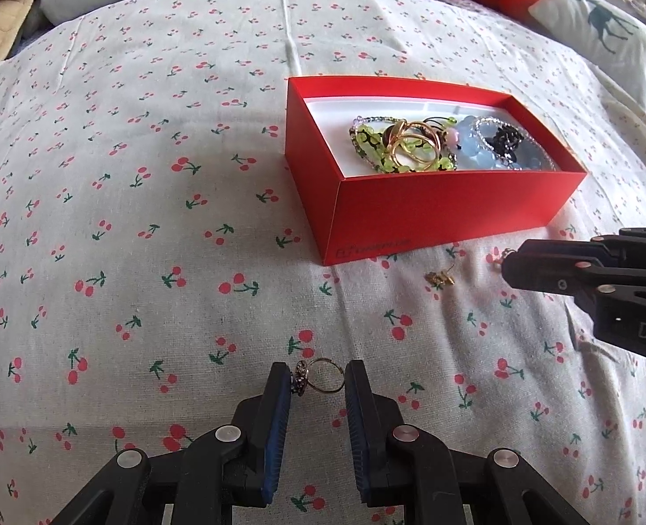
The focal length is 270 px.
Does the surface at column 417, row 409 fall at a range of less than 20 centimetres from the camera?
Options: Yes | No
Yes
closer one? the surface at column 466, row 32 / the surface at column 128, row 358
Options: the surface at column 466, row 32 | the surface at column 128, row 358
the surface at column 128, row 358
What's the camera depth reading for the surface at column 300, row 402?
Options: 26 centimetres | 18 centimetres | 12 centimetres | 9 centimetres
12 centimetres
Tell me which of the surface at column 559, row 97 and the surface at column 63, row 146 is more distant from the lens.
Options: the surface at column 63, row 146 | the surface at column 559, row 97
the surface at column 559, row 97
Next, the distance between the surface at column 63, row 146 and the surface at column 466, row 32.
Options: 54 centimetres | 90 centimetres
54 centimetres
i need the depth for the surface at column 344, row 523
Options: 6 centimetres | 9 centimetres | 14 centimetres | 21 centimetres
9 centimetres
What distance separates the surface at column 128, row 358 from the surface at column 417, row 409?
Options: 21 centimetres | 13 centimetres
13 centimetres
